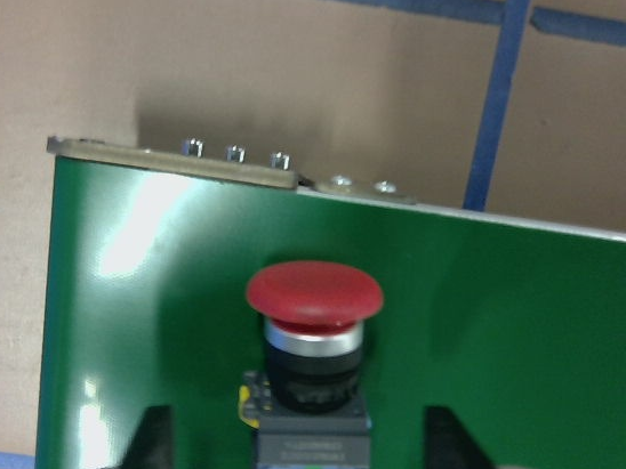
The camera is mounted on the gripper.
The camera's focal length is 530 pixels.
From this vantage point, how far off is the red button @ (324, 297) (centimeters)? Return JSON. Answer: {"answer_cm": 16.1}
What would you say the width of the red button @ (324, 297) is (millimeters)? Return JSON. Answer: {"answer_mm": 24}
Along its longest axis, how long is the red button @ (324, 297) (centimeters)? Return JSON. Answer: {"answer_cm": 4.3}
